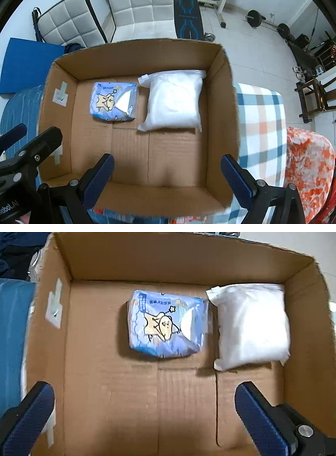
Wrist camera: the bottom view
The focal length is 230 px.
The blue printed pack @ <166, 325>: how wide? Report lengths in meters. Round it.
0.09m
Distance, the blue printed pack @ <166, 325> to the open cardboard box @ <53, 325>? Report lengths in meters. Round it.
0.12m
